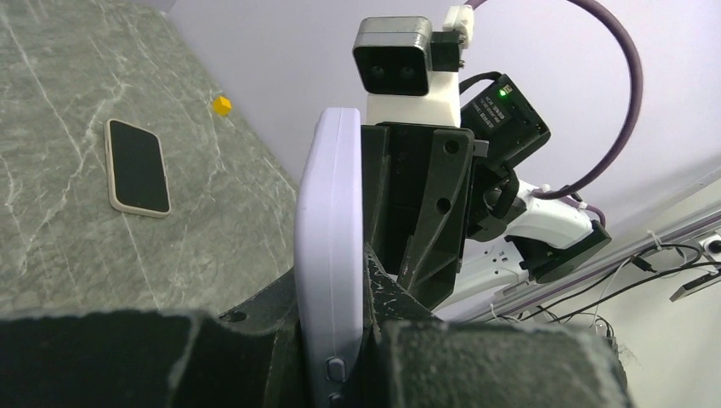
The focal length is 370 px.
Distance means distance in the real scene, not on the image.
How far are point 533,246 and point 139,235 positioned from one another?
0.525 metres

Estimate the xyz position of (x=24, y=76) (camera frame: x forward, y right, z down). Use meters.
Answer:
(0.452, -0.417, -0.162)

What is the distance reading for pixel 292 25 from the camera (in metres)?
0.763

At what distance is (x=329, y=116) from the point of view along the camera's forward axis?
10.2cm

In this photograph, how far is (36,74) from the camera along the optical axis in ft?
1.533

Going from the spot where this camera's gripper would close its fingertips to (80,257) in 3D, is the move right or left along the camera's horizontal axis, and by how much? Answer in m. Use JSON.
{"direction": "left", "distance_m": 0.292}

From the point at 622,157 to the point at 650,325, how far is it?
0.518 metres

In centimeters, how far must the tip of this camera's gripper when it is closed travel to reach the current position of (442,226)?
6.8

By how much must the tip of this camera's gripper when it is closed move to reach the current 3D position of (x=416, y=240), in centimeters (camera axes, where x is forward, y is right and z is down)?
(4.3, 3.6, 0.1)

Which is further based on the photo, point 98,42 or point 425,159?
point 98,42

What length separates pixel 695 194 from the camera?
29.73 inches

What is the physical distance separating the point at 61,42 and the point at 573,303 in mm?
1053

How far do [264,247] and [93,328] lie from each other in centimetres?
62.0

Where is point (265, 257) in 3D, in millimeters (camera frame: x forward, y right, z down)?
(623, -159, 88)

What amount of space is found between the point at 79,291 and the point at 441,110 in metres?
0.393

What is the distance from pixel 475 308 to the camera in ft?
2.893

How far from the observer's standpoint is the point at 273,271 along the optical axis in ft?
2.021

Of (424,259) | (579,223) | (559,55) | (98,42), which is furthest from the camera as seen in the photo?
(559,55)

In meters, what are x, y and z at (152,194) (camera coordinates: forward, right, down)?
(0.496, -0.282, -0.017)

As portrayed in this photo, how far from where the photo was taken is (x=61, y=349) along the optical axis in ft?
0.107

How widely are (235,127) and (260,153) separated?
75mm

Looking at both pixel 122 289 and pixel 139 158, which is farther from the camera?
pixel 139 158

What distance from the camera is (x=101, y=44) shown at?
1.933 ft

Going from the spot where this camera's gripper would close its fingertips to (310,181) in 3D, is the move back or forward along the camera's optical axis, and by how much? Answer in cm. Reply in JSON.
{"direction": "back", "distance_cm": 6.9}

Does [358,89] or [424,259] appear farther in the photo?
[358,89]

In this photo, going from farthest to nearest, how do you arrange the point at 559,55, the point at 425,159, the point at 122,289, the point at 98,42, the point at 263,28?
the point at 263,28
the point at 559,55
the point at 98,42
the point at 122,289
the point at 425,159

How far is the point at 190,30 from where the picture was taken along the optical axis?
0.819 meters
